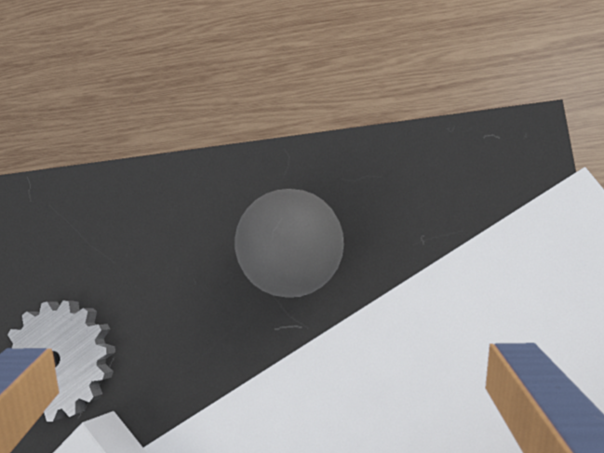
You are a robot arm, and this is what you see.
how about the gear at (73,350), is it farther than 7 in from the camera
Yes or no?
yes

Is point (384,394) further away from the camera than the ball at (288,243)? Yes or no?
yes

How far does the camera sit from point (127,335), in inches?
I'd estimate 9.1 in.

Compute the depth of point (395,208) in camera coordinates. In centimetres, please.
The depth is 22.0 cm.

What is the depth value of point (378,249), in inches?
Approximately 8.6 in.

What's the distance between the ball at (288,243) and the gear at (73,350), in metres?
approx 0.125 m

